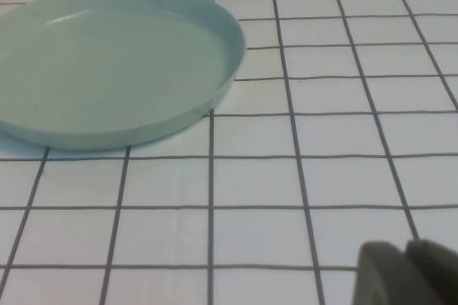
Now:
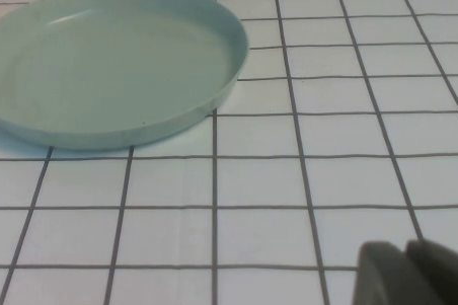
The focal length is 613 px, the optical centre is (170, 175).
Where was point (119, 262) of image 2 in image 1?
[115, 262]
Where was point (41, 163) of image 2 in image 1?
[37, 163]
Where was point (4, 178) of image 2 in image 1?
[1, 178]
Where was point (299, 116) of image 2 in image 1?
[296, 116]
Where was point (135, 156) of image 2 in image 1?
[131, 156]
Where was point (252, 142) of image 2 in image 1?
[249, 142]
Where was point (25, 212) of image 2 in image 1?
[22, 212]
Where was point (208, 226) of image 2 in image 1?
[204, 226]
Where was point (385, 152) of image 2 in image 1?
[382, 152]
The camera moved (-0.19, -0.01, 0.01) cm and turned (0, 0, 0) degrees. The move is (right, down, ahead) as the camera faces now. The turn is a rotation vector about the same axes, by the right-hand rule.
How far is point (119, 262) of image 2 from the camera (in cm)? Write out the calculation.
Match in image 1: (115, 262)
Lens distortion: small
Without the rotation = (115, 262) rotated by (0, 0, 0) degrees = (115, 262)
Disparity in x = 115 − 119 = -4 px, too small to triangulate
Depth by eye ≈ 29.0 cm
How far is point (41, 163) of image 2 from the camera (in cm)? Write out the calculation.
Match in image 1: (37, 163)
Lens distortion: small
Without the rotation = (37, 163) rotated by (0, 0, 0) degrees = (37, 163)
Disparity in x = 37 − 41 = -4 px, too small to triangulate
Depth by eye ≈ 35.0 cm
